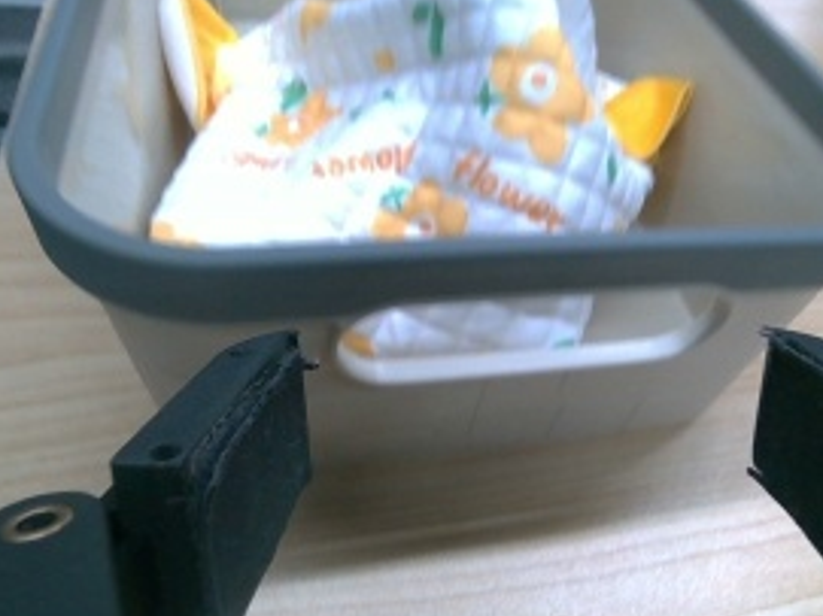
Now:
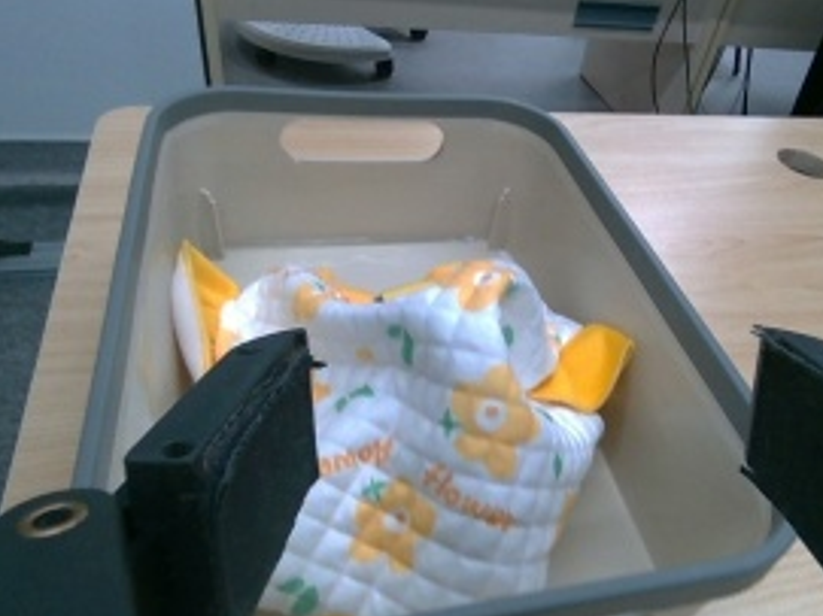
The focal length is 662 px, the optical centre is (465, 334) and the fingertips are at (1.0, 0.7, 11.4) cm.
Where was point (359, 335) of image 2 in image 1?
[380, 28]
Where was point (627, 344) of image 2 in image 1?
[684, 88]
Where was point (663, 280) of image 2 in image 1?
out of view
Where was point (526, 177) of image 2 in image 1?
out of view
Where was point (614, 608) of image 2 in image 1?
[686, 272]
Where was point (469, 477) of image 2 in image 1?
[509, 161]
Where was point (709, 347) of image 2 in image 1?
[796, 64]
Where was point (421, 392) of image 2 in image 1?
[453, 79]
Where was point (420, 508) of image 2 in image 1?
[449, 210]
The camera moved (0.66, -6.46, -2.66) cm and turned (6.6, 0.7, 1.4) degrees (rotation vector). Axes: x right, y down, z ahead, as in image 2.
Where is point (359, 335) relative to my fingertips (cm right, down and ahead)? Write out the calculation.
In image 1: (380, 28)
Lens distortion: small
Corrected for the turn = (380, 28) rotated by (-6.6, -0.7, -1.4) degrees = (369, 118)
Parallax in y = 118 − 335 = -217 px
Pixels from centre = 118 − 334 = -216 px
Depth = (focal length × move down − pixels from centre × move ahead) / parallax = (662 × (-6.46) − (-216) × (-2.66)) / (-217) = (-4276.52 − 574.56) / (-217) = -4851.08 / (-217) = 22.4 cm
Right of the camera = (x − centre x) × depth / focal length = (359 − 465) × 22.4 / 662 = -3.6 cm
Down from the camera = (y − centre y) × depth / focal length = (335 − 334) × 22.4 / 662 = 0.0 cm
Offset = (right, down, depth) − fingertips = (-3.6, 0.0, 22.4) − (1.0, 0.7, 11.4) = (-4.6, -0.7, 11.0) cm
Between the fingers? no
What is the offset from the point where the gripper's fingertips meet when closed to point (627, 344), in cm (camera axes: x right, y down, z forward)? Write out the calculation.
In image 1: (684, 88)
Lens distortion: small
Corrected for the turn = (684, 88) rotated by (-6.6, -0.7, -1.4) degrees = (663, 167)
Parallax in y = 167 − 344 = -177 px
Pixels from centre = 167 − 334 = -167 px
Depth = (focal length × move down − pixels from centre × move ahead) / parallax = (662 × (-6.46) − (-167) × (-2.66)) / (-177) = (-4276.52 − 444.22) / (-177) = -4720.74 / (-177) = 26.7 cm
Right of the camera = (x − centre x) × depth / focal length = (627 − 465) × 26.7 / 662 = 6.5 cm
Down from the camera = (y − centre y) × depth / focal length = (344 − 334) × 26.7 / 662 = 0.4 cm
Offset = (right, down, depth) − fingertips = (6.5, 0.4, 26.7) − (1.0, 0.7, 11.4) = (5.5, -0.3, 15.3) cm
Between the fingers? no
